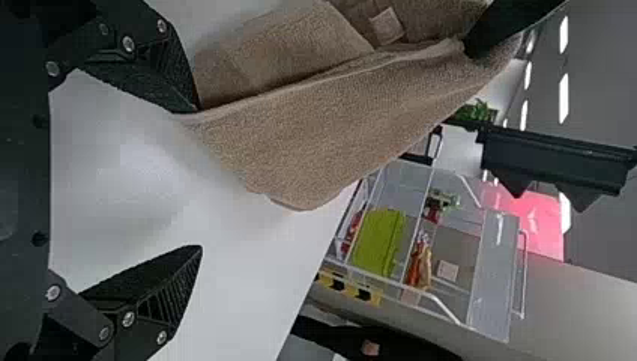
the surface at (307,187) depth = 257mm.
depth at the towel at (323,136) = 221mm.
farther object (the surface at (473,315) | the surface at (305,91)) = The surface at (473,315).
the surface at (314,269) depth from viewpoint = 576mm.
the towel at (323,136) to the surface at (409,176) dist = 2117mm.
distance from camera to the surface at (340,47) = 197mm.
camera range to the surface at (427,24) = 226mm.
measured distance the surface at (305,91) to the surface at (340,47) = 35mm.
